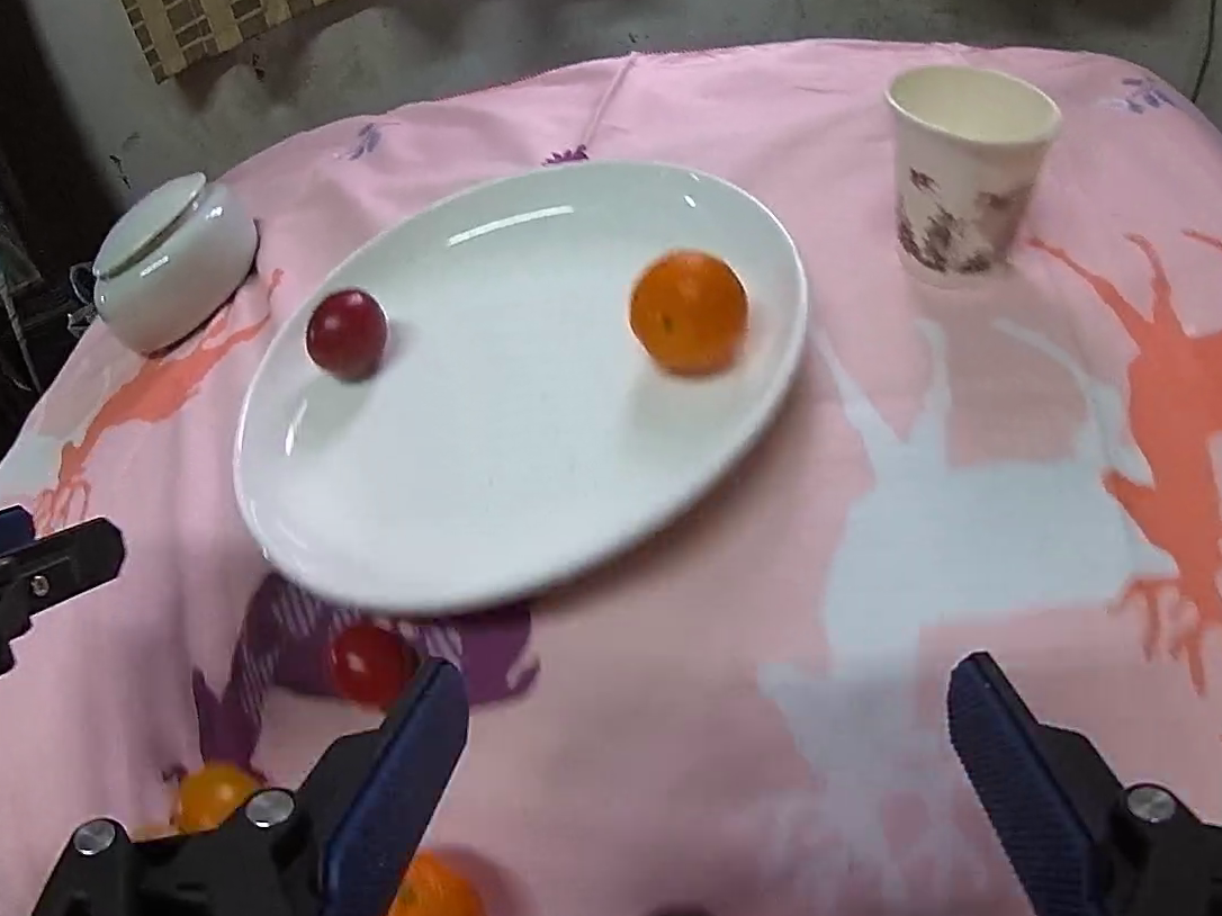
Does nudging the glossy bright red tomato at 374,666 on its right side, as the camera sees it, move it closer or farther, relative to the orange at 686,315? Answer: farther
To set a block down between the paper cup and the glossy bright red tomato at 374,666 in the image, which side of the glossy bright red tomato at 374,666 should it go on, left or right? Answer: right
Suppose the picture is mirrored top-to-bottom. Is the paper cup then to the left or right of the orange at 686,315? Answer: right
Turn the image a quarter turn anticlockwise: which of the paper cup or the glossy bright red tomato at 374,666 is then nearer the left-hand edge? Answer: the paper cup
